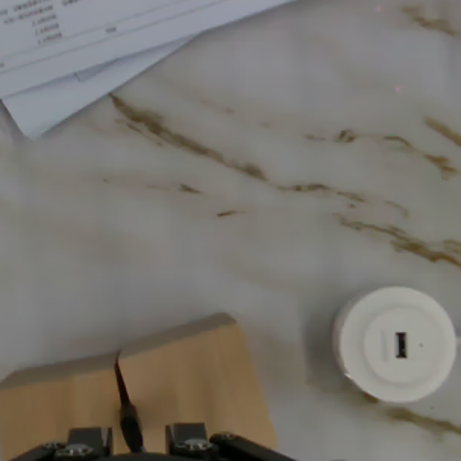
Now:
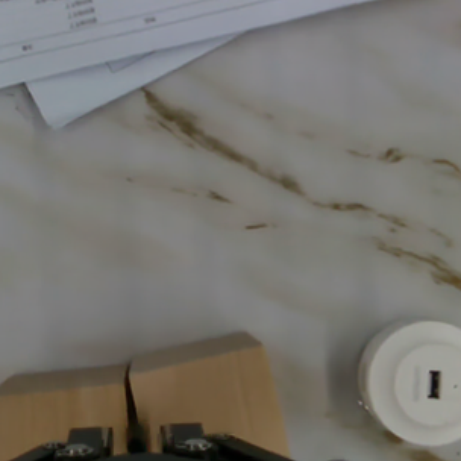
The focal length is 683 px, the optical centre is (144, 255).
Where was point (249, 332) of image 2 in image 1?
[228, 313]
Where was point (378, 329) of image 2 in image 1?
[346, 299]
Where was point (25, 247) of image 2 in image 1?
[14, 252]
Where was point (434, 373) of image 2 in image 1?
[400, 335]
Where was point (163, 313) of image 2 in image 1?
[147, 301]
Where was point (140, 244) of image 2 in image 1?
[120, 240]
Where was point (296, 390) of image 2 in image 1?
[276, 361]
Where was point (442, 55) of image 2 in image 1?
[385, 39]
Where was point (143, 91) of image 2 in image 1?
[110, 97]
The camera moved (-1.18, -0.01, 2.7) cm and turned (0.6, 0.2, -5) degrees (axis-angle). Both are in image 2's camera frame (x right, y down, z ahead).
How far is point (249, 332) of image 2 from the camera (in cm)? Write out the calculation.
In image 1: (228, 313)
Lens distortion: small
Without the rotation = (228, 313) rotated by (-0.6, -0.2, 5) degrees = (220, 327)
Parallax in x = 220 - 249 = -29 px
Pixels from centre = 220 - 144 = 76 px
Depth = (focal length * move right - pixels from centre * move ahead) / parallax = (683 * (-1.18) - 76 * 2.7) / (-29) = (-805.94 - 205.2) / (-29) = -1011.14 / (-29) = 34.9 cm
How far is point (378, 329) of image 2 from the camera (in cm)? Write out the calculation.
In image 1: (346, 299)
Lens distortion: small
Without the rotation = (346, 299) rotated by (-0.6, -0.2, 5) degrees = (339, 323)
Parallax in x = 339 - 378 = -39 px
Pixels from centre = 339 - 144 = 195 px
Depth = (focal length * move right - pixels from centre * move ahead) / parallax = (683 * (-1.18) - 195 * 2.7) / (-39) = (-805.94 - 526.5) / (-39) = -1332.44 / (-39) = 34.2 cm
